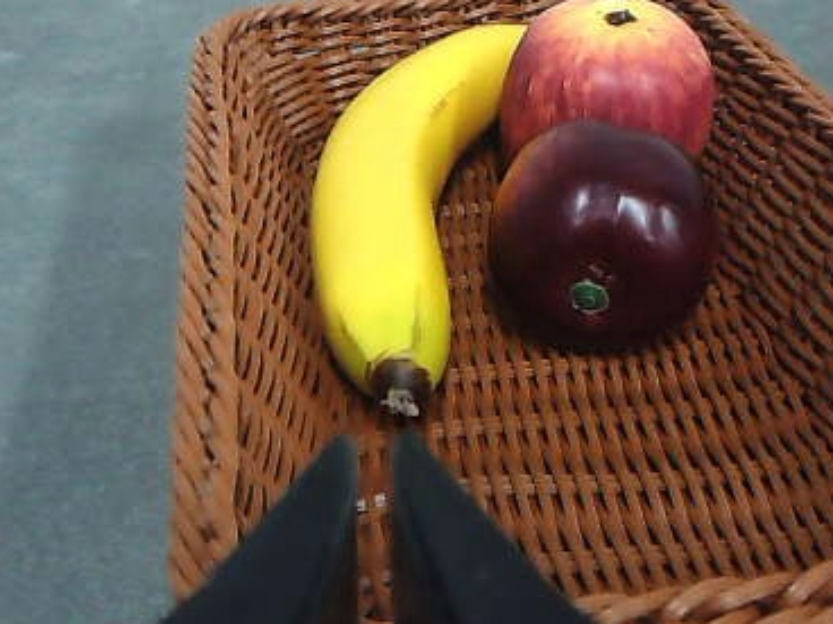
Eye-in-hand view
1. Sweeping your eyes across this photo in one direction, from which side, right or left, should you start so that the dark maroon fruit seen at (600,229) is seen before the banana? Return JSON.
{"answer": "right"}
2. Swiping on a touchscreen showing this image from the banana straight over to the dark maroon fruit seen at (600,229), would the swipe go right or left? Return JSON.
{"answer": "right"}
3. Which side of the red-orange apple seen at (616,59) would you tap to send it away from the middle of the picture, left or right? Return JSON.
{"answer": "left"}
